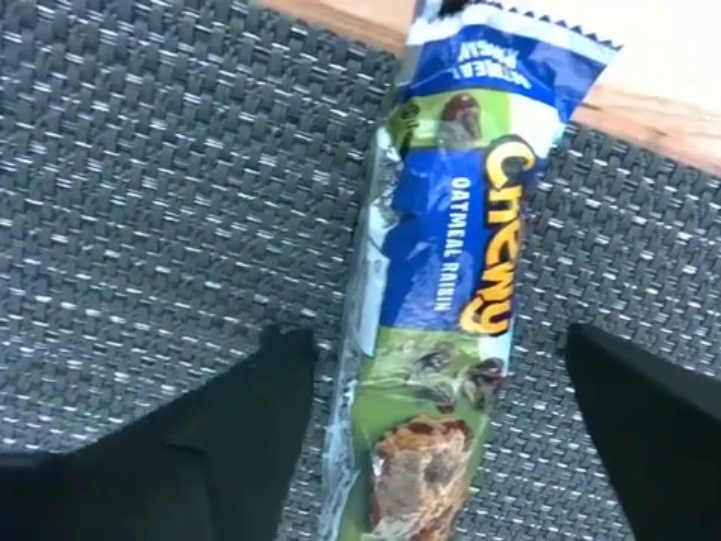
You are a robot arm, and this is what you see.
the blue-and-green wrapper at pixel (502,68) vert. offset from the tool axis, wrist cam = 5.8 centimeters up
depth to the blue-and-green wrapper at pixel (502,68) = 6.8 centimeters
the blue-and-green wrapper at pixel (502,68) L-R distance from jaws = 0.3 centimeters right
